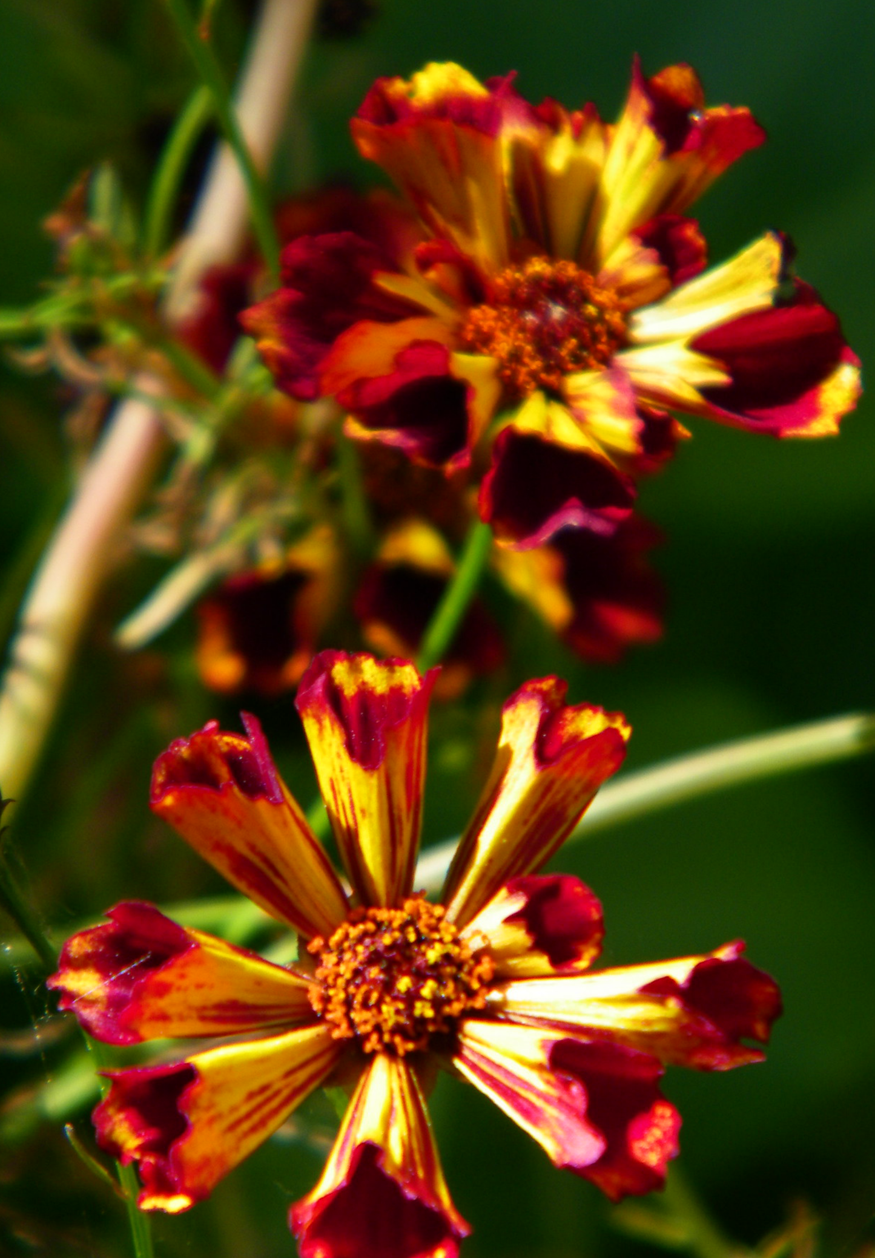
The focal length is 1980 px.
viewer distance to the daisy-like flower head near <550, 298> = 120 mm
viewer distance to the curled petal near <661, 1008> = 104 mm
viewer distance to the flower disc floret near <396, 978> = 110 mm
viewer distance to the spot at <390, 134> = 112 mm
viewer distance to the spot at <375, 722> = 109 mm
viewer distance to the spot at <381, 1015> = 110 mm
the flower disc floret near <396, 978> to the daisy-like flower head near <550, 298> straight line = 42 mm
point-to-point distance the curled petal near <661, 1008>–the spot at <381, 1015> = 16 mm
